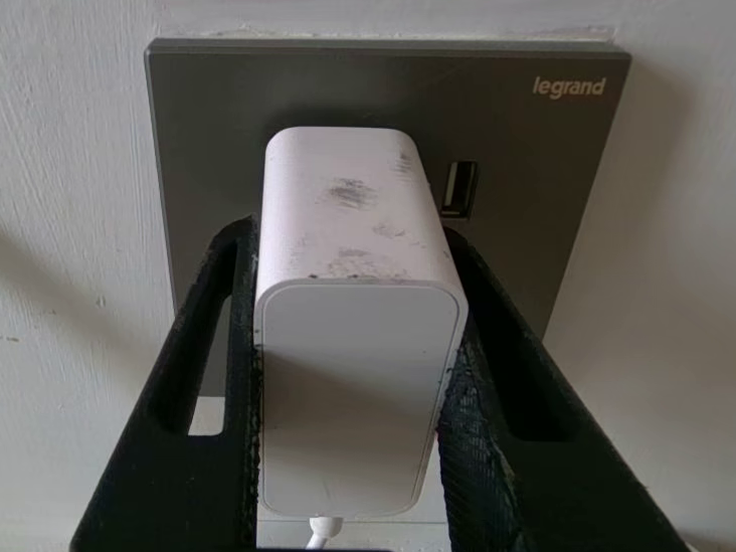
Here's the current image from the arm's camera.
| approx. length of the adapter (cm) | 7.3 |
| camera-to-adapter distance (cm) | 9.4 |
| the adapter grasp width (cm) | 3.1 |
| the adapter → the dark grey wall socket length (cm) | 4.7 |
